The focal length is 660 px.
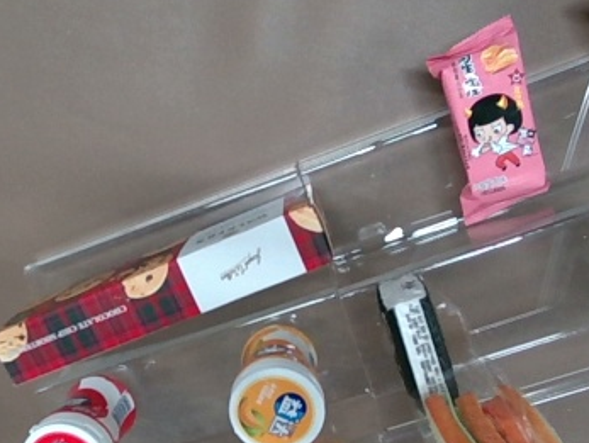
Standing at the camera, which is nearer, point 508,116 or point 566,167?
point 508,116

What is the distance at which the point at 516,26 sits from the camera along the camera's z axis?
496mm

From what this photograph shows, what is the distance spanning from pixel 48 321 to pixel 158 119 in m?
0.18

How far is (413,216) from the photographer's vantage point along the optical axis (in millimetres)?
515

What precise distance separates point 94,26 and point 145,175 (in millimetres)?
118

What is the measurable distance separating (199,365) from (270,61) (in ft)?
0.78

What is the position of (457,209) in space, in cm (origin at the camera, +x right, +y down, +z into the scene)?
(12.2, -0.8, 51.3)

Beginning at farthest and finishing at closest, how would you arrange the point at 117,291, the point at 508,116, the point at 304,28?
1. the point at 304,28
2. the point at 508,116
3. the point at 117,291

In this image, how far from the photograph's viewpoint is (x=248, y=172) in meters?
0.51

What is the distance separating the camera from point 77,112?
509 mm

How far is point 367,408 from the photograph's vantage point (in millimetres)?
486

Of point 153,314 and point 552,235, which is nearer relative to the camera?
point 153,314

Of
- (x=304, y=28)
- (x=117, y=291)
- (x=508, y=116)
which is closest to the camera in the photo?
(x=117, y=291)

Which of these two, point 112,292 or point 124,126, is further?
point 124,126

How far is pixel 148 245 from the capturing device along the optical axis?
515 mm

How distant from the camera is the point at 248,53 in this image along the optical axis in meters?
0.50

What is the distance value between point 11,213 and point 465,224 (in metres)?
0.36

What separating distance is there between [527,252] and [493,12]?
6.96 inches

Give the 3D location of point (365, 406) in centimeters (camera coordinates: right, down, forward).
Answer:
(5.4, 14.0, 48.9)

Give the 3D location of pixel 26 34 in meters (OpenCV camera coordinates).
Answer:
(-0.206, -0.143, 0.501)

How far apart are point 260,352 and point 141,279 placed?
89 millimetres

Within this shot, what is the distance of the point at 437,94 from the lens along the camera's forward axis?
19.82 inches

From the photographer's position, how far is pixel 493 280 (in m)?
0.52
